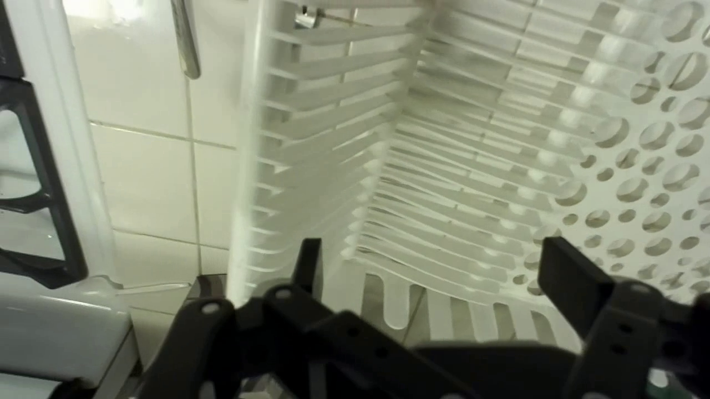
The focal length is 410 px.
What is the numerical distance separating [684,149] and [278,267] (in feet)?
0.99

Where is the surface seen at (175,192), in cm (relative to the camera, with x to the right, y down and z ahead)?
(-16.2, -0.9, 36.0)

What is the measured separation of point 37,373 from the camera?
43.3 cm

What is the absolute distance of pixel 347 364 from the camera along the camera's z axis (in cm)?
8.3

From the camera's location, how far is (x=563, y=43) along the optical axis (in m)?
0.26

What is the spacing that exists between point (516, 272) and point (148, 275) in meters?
0.37

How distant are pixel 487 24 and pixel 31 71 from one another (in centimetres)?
33.5

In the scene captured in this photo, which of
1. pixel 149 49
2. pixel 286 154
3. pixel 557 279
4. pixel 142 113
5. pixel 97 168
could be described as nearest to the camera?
pixel 557 279

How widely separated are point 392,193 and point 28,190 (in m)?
0.36

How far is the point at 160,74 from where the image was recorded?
0.982 ft

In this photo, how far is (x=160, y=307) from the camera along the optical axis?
1.475ft

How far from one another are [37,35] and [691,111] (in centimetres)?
46.3

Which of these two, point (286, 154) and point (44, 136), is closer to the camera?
point (286, 154)

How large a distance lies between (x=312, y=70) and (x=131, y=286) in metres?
0.37

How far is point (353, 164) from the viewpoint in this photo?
0.28 metres

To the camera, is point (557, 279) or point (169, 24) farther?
point (169, 24)

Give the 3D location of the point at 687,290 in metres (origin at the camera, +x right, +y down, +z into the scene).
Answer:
(0.300, 0.080, 0.371)

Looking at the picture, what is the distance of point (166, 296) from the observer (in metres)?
0.44

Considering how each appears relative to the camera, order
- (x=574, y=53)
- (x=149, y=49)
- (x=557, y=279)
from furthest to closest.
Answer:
(x=149, y=49), (x=574, y=53), (x=557, y=279)

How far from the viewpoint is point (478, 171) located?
1.043 feet

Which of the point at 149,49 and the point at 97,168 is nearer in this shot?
the point at 149,49

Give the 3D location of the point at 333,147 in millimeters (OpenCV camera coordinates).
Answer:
(-15, -33, 237)

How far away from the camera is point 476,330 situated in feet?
1.15
